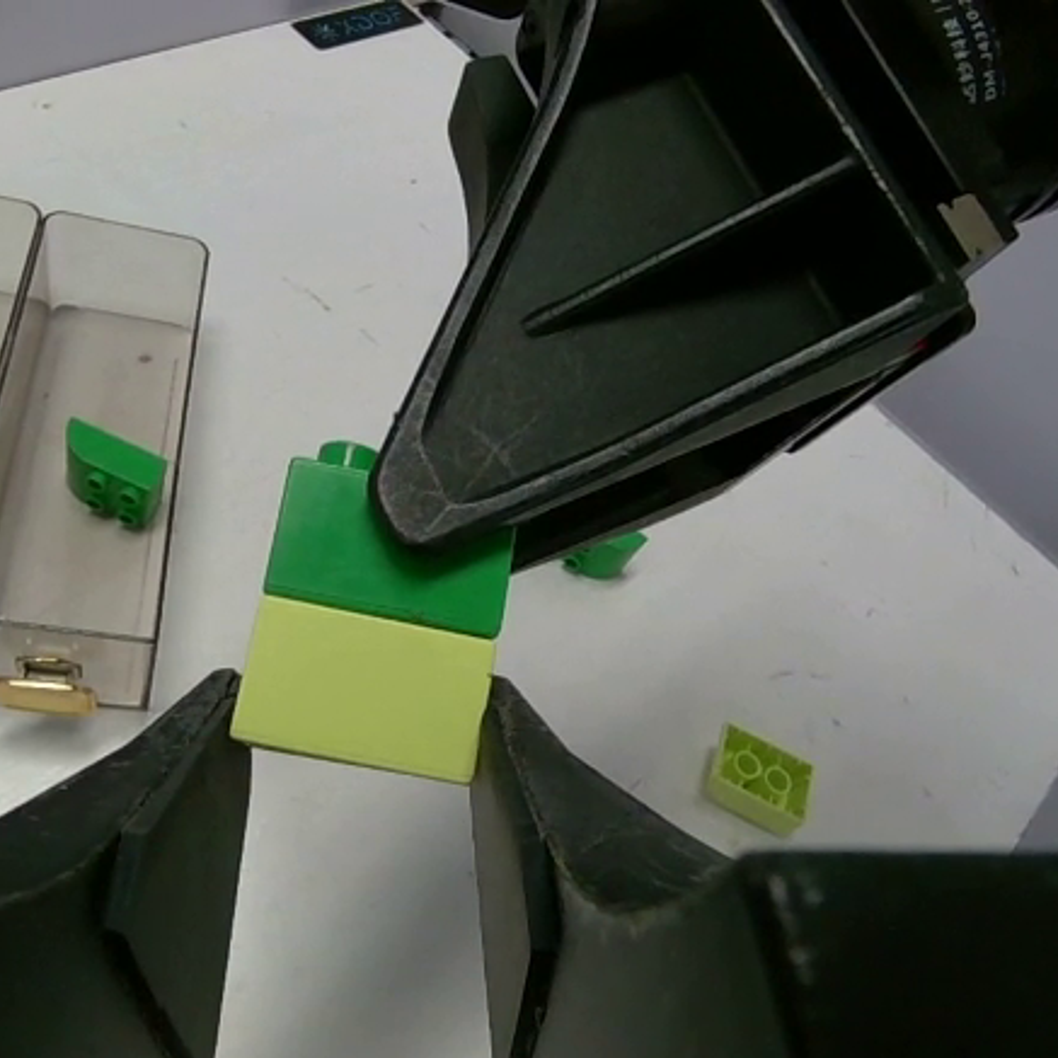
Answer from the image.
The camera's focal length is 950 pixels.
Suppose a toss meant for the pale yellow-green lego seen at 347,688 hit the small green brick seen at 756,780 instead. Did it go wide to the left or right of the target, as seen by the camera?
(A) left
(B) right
B
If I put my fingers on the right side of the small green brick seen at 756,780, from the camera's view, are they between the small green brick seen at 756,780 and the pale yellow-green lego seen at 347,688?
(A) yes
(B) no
B
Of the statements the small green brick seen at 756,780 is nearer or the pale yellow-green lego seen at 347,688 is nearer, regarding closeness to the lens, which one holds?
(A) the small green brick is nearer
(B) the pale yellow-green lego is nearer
B
